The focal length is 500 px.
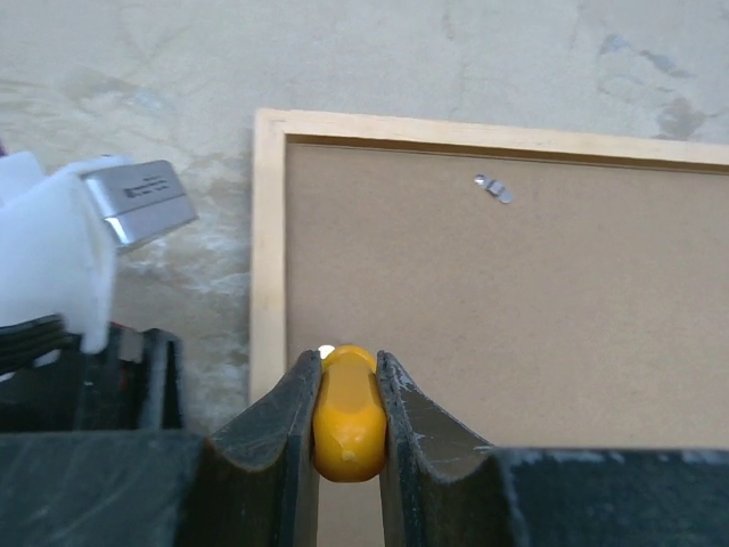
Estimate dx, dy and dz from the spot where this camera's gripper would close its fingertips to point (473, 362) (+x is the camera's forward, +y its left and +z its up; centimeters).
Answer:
(8.8, -5.6, -1.4)

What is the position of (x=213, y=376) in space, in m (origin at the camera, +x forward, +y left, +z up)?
(0.218, 0.067, -0.046)

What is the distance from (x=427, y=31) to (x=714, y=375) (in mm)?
257

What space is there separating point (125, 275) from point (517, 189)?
0.678ft

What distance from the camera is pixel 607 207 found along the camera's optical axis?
0.283 meters

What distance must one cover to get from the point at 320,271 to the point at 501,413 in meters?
0.109

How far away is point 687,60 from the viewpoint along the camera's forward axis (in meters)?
0.352

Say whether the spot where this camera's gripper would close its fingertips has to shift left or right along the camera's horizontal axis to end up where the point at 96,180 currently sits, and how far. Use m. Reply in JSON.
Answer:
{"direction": "left", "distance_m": 0.071}

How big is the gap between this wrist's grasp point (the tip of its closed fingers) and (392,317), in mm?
91

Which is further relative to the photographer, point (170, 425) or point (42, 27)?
point (42, 27)

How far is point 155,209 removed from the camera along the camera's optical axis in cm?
15.3

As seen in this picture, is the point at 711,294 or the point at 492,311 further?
the point at 711,294

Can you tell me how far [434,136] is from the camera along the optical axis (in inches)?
10.71

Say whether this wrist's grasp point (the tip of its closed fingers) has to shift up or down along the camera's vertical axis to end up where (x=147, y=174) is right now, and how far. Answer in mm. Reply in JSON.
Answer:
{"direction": "up", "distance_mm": 59}

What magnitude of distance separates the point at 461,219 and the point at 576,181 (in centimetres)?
7.8

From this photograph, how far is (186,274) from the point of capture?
231mm

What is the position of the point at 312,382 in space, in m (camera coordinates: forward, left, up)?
(0.114, 0.012, -0.025)

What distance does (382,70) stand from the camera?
294mm

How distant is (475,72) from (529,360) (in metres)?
0.180

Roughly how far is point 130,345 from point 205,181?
0.134 metres

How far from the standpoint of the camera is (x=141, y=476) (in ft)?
0.106

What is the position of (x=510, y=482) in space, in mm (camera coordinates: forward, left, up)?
(33, -10, -14)

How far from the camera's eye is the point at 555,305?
255 mm

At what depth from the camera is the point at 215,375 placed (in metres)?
0.218

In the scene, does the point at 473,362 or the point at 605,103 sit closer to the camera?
the point at 473,362

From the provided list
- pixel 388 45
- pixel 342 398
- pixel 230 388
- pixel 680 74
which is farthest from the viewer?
pixel 680 74

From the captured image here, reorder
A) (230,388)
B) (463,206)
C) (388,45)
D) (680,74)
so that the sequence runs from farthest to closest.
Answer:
(680,74)
(388,45)
(463,206)
(230,388)
